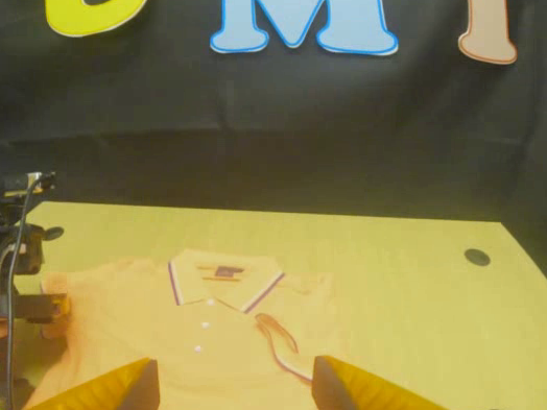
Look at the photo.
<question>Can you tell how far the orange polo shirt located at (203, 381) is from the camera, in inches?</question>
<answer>12.1 in</answer>
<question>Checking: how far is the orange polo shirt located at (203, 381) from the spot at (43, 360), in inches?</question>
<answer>8.1 in</answer>
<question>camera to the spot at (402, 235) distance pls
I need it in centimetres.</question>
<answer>59.1 cm</answer>
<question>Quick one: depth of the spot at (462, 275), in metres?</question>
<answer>0.480 m</answer>
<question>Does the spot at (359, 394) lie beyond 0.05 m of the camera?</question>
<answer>yep</answer>
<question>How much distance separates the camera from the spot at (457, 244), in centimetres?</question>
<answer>56.2 cm</answer>
